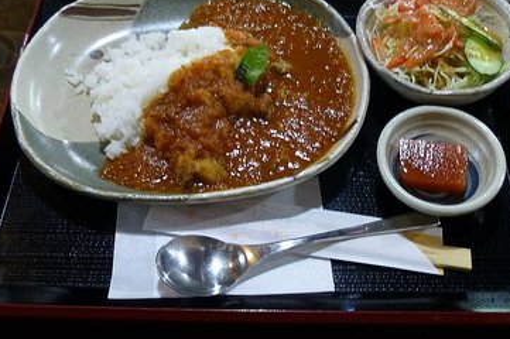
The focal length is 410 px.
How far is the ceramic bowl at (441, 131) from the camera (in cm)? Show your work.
Edges: (376, 160), (506, 160)
Physical span ≈ 9.6 cm
Apparent span = 506 - 376 = 130 px
Distance from the camera = focal length · physical span / apparent span = 410 · 9.6 / 130 = 30.3 cm
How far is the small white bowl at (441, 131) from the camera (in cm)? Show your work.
Edges: (376, 160), (506, 160)
Physical span ≈ 9.6 cm
Apparent span = 506 - 376 = 130 px
Distance from the camera = focal length · physical span / apparent span = 410 · 9.6 / 130 = 30.3 cm
